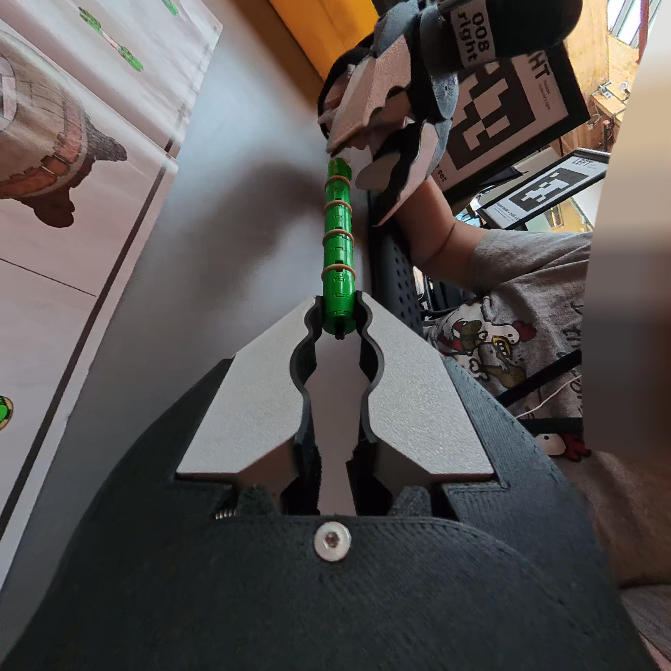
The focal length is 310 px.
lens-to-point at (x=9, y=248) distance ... 10 centimeters
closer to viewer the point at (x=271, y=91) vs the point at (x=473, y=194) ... The point at (x=271, y=91)
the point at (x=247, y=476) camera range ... 7 centimeters
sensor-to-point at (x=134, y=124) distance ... 16 centimeters
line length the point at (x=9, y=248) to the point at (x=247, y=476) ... 11 centimeters
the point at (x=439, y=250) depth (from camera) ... 46 centimeters
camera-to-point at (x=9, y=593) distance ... 8 centimeters
